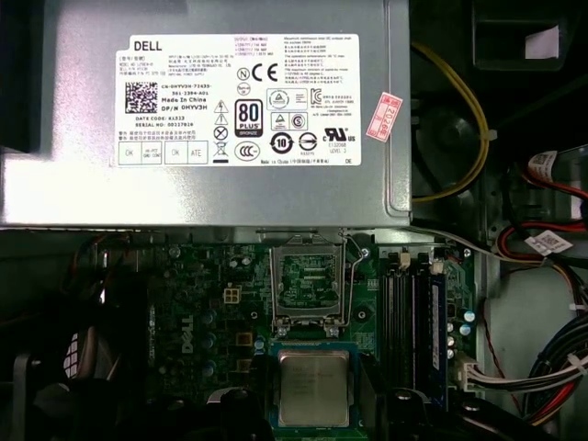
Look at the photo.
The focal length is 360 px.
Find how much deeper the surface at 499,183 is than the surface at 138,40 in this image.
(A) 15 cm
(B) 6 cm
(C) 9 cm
A
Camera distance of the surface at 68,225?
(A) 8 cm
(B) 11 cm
B
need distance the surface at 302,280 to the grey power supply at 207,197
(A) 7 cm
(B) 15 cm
B
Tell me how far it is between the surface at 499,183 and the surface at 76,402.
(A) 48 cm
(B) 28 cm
B
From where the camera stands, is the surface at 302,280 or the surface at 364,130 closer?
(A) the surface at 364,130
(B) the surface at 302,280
A
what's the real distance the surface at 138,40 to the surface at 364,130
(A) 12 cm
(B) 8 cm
B
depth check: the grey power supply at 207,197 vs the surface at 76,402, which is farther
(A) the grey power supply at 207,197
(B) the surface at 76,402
B
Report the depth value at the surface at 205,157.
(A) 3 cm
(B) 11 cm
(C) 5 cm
B
